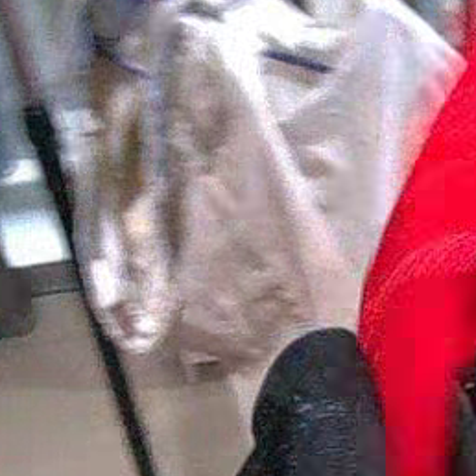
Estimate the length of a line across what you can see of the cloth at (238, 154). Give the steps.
Real size ≈ 31.3 cm
Opposite edges: (163, 340), (297, 10)
Size in the image = √((297 − 163)² + (340 − 10)²) = 356 px
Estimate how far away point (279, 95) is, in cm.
65.0
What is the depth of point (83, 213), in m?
0.655
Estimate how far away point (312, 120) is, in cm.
63.2
